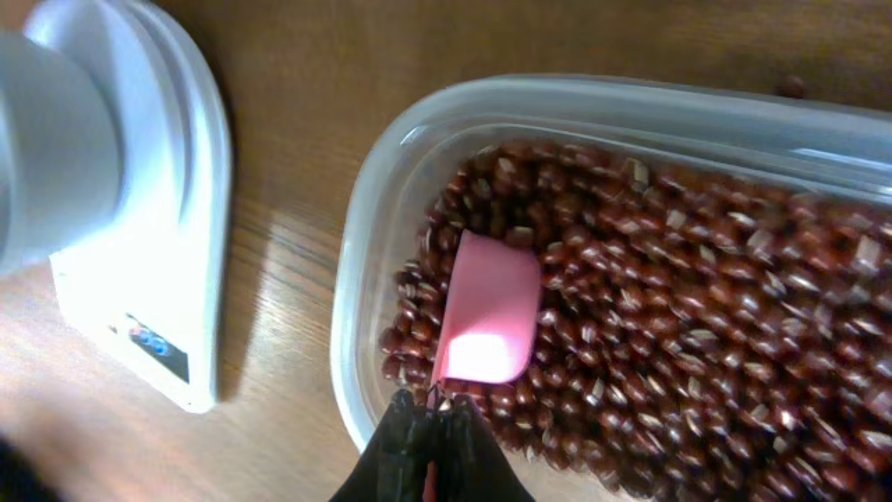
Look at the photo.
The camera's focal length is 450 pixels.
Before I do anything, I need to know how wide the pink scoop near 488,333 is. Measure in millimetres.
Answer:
25 mm
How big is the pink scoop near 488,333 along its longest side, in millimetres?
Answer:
39 mm
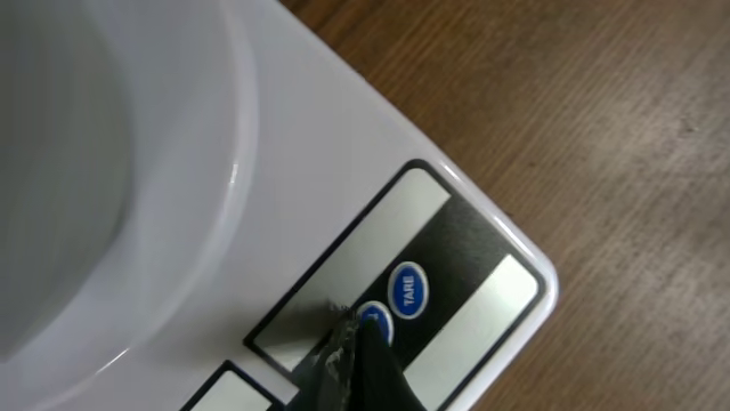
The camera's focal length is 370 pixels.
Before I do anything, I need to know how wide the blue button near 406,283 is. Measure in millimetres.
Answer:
11 mm
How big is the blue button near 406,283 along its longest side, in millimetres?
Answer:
16 mm
